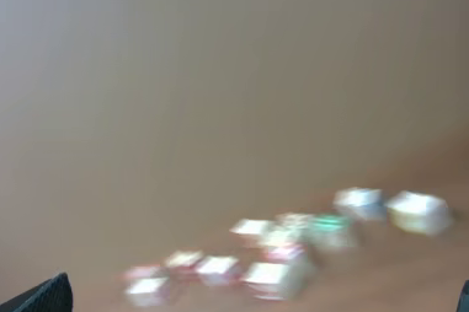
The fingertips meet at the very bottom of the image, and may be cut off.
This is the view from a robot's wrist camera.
Query: Tell me the sideways distance I'd have to cover to line up with the small whitish wooden letter cube located at (420, 210). I need it in centimeters. Return JSON. Use signs: + is right.
Result: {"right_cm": 16.4}
Query: How much does the wrist need to advance for the fingertips to be even with the small whitish wooden letter cube located at (420, 210)? I need it in centimeters. Return JSON.
Result: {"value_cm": 29.1}
